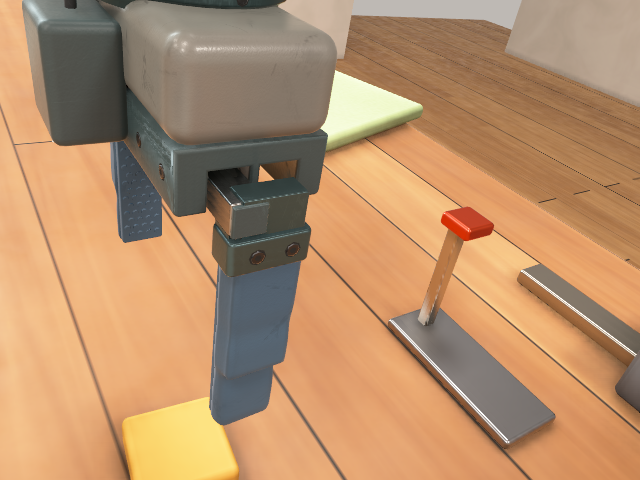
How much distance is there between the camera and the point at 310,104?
14.6 cm

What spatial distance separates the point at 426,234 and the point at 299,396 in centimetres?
24.5

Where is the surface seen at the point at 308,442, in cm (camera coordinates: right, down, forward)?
(-0.7, 11.8, 31.2)

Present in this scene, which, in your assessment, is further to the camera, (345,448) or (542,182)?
(542,182)

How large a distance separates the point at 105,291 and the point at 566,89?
4.407m

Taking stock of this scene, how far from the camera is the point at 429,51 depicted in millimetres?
4446

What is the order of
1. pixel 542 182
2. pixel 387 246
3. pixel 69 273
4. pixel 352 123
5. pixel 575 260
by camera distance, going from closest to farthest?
pixel 69 273 → pixel 387 246 → pixel 575 260 → pixel 352 123 → pixel 542 182

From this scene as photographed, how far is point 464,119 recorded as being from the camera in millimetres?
3151

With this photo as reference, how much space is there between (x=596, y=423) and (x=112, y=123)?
0.353 metres

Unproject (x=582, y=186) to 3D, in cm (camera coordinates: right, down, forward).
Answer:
(127.3, -25.9, 259.9)

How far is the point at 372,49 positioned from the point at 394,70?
1.683 feet

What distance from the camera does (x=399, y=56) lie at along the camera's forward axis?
13.618ft

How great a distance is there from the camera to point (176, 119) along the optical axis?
0.130 meters

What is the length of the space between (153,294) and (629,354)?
36.0 cm

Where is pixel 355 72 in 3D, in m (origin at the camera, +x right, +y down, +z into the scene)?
(0.239, -1.127, 3.605)

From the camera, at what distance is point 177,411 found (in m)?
0.292

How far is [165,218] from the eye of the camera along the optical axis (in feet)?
1.573

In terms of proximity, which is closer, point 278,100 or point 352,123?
point 278,100

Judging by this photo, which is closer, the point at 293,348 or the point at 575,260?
the point at 293,348

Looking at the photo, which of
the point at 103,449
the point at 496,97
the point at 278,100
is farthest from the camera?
the point at 496,97

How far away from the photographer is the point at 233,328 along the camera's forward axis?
159 mm

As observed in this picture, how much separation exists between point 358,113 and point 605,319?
40.9 centimetres

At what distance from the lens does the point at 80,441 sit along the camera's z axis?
0.952 ft
